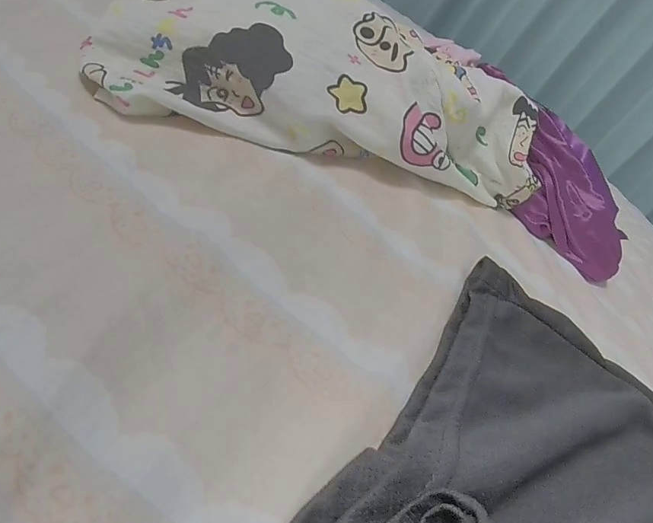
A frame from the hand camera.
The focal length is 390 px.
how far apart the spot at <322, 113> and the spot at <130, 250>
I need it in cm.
11.9
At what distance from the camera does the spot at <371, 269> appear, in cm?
17.9
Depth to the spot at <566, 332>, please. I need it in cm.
19.1
